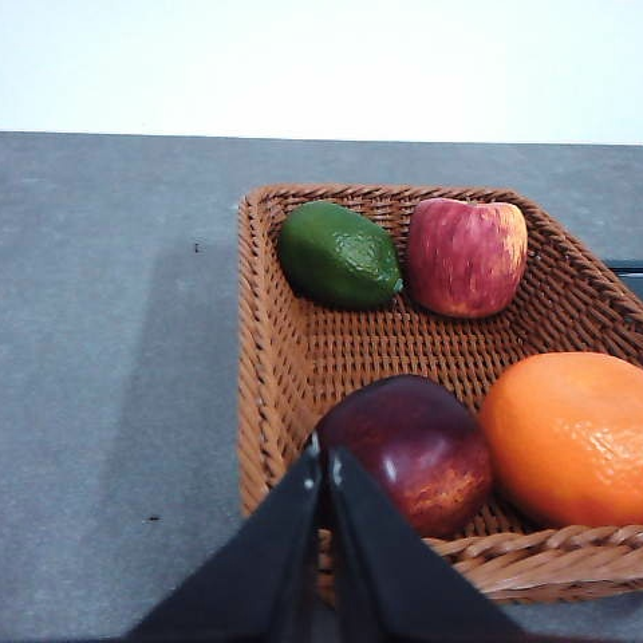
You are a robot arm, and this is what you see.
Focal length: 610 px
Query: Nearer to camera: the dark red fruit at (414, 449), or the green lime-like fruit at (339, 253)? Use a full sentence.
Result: The nearer to the camera, of the dark red fruit at (414, 449) and the green lime-like fruit at (339, 253), is the dark red fruit.
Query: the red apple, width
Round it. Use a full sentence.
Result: For the red apple, the width is 0.07 m.
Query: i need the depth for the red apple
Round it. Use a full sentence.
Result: The distance from the camera to the red apple is 0.33 m.
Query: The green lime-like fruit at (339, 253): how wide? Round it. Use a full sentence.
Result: The estimated width of the green lime-like fruit at (339, 253) is 0.08 m.
